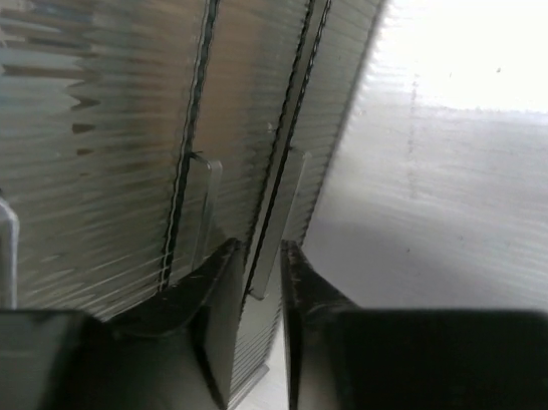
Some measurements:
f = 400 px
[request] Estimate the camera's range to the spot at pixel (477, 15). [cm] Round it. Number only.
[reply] 16
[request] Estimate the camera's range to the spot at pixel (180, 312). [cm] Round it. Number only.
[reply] 8
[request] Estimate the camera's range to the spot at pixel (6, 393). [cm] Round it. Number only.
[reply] 3
